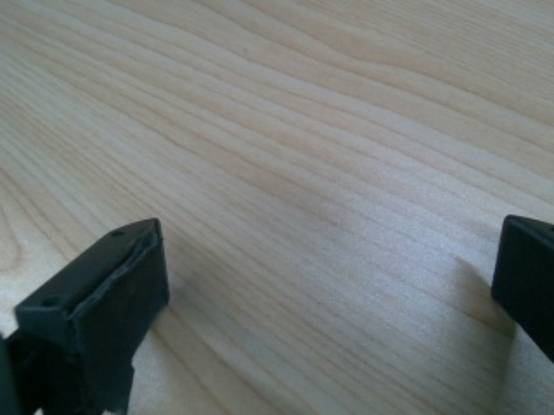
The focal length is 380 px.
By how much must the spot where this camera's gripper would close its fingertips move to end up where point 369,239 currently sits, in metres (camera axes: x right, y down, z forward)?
(0.011, 0.003, -0.005)

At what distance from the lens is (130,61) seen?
144 millimetres

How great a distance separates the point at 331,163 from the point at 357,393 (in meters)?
0.066

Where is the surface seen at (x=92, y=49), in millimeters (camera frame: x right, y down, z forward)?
(-70, -61, 147)

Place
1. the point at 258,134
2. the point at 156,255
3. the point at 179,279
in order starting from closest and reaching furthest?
the point at 156,255 < the point at 179,279 < the point at 258,134

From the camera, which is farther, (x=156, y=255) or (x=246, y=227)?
(x=246, y=227)

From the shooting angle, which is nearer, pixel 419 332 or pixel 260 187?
pixel 419 332

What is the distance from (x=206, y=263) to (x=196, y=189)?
0.025 m

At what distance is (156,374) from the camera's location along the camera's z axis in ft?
0.305

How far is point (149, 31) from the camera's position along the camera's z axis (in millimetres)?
151

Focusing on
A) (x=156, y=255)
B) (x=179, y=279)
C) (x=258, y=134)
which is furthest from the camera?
(x=258, y=134)

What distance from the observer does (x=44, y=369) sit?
5.7cm

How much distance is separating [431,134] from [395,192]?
0.090 ft

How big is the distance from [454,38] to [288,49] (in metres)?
0.066

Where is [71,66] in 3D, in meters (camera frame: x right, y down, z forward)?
(-0.076, -0.052, 0.143)

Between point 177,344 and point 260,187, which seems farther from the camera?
point 260,187

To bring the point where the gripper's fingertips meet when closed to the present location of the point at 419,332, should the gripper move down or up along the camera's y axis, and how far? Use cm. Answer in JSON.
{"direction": "down", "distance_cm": 2.6}

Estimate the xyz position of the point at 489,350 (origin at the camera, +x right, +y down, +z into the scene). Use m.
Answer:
(0.053, 0.036, 0.091)

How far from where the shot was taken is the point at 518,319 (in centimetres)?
8.2

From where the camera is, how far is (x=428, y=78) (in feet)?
0.441

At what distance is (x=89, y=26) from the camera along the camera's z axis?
15.4 cm

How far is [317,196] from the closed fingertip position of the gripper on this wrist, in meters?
0.011

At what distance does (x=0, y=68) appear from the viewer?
0.472ft

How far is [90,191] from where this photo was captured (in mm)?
118

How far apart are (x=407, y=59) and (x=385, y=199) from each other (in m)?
0.063

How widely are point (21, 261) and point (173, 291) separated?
4.4 cm

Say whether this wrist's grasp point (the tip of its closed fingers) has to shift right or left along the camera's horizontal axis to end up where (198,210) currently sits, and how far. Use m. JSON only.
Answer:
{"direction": "left", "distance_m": 0.039}
